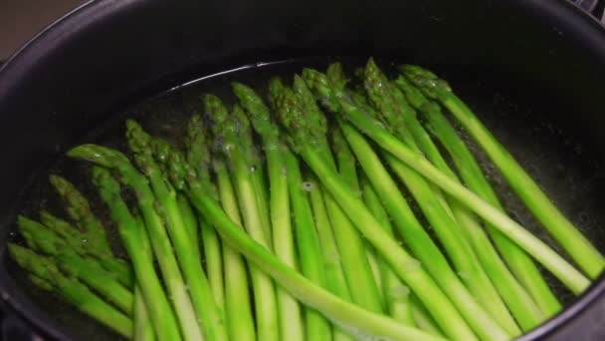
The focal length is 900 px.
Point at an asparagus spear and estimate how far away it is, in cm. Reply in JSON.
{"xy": [449, 185], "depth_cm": 40.8}
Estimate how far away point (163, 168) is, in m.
0.445
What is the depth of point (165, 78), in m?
0.500
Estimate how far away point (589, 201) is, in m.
0.433
